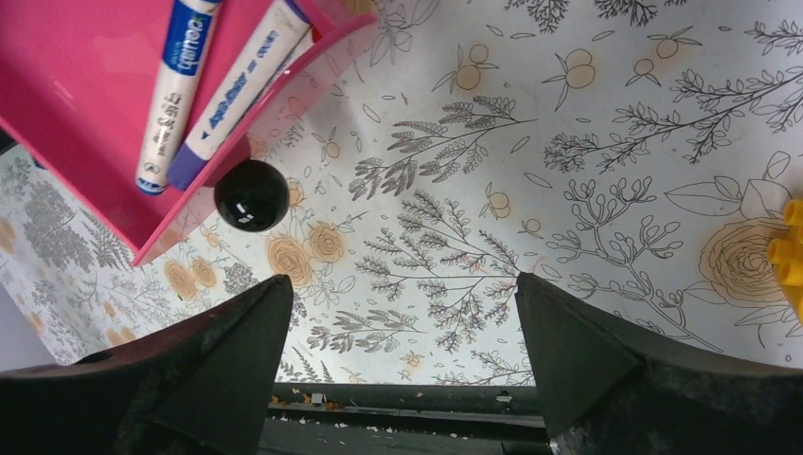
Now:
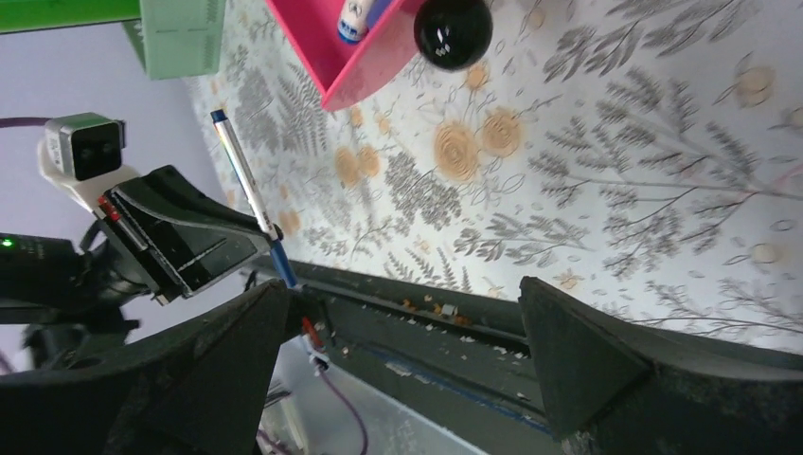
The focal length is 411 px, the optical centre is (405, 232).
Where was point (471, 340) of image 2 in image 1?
[344, 425]
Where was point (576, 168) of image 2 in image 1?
[395, 268]
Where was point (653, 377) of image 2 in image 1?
on the gripper
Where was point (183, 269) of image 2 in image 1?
out of view
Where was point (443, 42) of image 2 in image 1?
[245, 212]
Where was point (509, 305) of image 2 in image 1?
[373, 386]
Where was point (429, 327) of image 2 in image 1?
[302, 421]
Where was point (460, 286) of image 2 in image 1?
[322, 378]
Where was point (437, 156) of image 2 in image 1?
[273, 265]
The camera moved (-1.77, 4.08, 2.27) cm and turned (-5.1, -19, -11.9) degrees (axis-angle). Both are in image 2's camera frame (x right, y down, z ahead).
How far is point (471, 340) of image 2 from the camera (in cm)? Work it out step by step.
In image 1: (344, 425)
Lens distortion: small
Without the rotation = (344, 425) rotated by (5.1, 19, 11.9) degrees = (447, 379)
Shift in y = 379 - 340 = 39 px
Pixels from centre = 379 - 232 = 147 px
Depth = (focal length * move down - pixels from centre * move ahead) / shift = (411 * 4.08 - 147 * 2.27) / 39 = (1676.88 - 333.69) / 39 = 1343.19 / 39 = 34.4 cm
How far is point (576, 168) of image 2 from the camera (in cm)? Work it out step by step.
In image 1: (395, 268)
Lens distortion: small
Without the rotation = (395, 268) rotated by (5.1, 19, 11.9) degrees = (530, 244)
Shift in y = 244 - 168 = 76 px
Pixels from centre = 244 - 232 = 12 px
Depth = (focal length * move down - pixels from centre * move ahead) / shift = (411 * 4.08 - 12 * 2.27) / 76 = (1676.88 - 27.24) / 76 = 1649.64 / 76 = 21.7 cm
